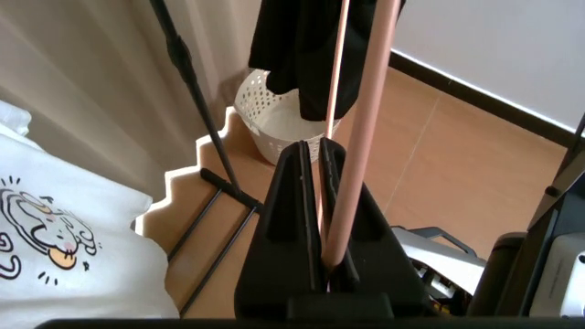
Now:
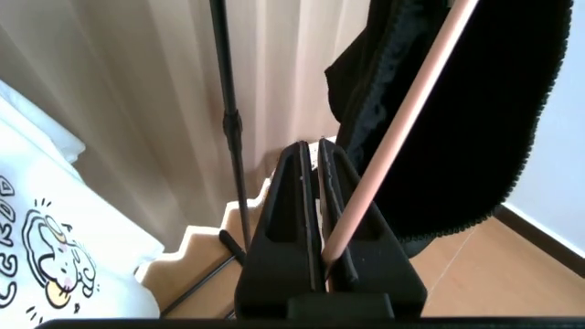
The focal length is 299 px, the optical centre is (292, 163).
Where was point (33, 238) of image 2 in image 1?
[16, 215]
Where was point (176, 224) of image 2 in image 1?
[154, 173]
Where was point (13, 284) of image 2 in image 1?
[14, 257]
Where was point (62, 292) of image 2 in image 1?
[66, 255]
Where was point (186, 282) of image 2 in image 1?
[183, 223]
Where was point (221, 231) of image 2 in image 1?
[201, 170]
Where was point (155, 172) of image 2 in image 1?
[115, 127]
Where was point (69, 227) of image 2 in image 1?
[50, 198]
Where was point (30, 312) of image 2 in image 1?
[42, 277]
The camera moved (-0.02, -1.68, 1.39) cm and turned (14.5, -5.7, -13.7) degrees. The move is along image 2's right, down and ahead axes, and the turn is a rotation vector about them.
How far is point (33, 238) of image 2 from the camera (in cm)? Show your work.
In image 1: (16, 215)
Lens distortion: too large to triangulate
Estimated depth: about 40.7 cm
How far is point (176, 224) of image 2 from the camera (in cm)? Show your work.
In image 1: (154, 173)
Lens distortion: small
Without the rotation = (154, 173) rotated by (-14.5, 5.7, 13.7) degrees = (178, 219)
Parallax in y = 219 - 224 = -5 px, too small to triangulate
Estimated depth: about 108.2 cm
